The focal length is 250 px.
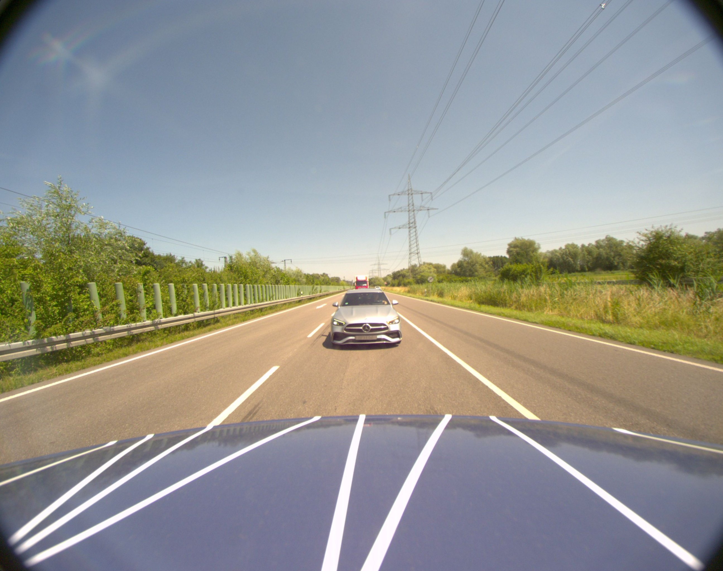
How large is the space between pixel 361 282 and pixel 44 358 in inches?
1666

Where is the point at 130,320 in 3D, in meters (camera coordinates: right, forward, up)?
(-6.36, 6.94, -0.89)

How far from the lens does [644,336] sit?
6.45m

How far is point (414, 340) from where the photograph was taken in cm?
755

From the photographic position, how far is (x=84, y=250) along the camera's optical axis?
9139 millimetres

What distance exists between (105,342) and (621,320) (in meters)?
14.8

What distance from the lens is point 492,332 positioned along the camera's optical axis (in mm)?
8334

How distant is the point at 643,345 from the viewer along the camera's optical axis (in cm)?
575

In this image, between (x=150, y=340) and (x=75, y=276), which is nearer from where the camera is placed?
(x=75, y=276)

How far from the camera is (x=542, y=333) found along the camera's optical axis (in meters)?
7.95

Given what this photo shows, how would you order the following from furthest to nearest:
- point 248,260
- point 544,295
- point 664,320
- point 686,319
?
point 248,260, point 544,295, point 664,320, point 686,319

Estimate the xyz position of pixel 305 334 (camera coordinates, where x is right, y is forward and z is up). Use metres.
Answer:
(-2.08, 9.13, -1.66)

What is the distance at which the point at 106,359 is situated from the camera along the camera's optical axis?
672 cm

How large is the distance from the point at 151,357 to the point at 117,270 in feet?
21.5

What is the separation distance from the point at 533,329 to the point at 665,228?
537 inches

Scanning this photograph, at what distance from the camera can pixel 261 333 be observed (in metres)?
9.85

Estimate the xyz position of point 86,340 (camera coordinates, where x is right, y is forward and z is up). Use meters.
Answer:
(-6.59, 6.04, -1.23)

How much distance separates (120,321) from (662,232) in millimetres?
24860

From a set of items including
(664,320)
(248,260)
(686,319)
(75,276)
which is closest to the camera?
(75,276)

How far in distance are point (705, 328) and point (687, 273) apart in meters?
10.3

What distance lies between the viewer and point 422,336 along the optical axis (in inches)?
320

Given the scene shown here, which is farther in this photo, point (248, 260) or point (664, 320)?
point (248, 260)
